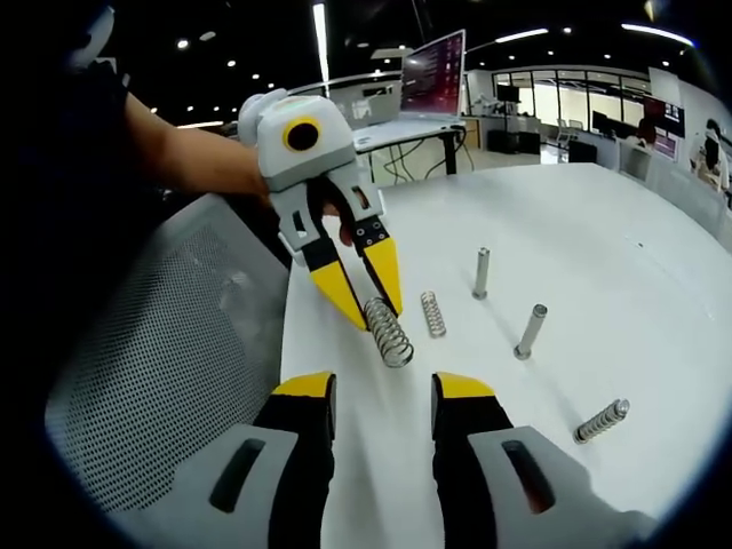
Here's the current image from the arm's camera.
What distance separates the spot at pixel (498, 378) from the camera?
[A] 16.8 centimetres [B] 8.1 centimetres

[A]

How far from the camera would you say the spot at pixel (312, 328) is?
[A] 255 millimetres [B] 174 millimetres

[A]

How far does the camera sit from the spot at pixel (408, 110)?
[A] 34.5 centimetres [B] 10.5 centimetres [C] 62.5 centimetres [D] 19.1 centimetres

[C]

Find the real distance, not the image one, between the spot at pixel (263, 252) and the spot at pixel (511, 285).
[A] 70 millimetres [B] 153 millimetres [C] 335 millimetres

[C]

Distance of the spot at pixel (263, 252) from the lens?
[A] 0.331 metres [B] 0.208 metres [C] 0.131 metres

[A]

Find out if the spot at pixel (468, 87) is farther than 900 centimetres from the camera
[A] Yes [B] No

[B]

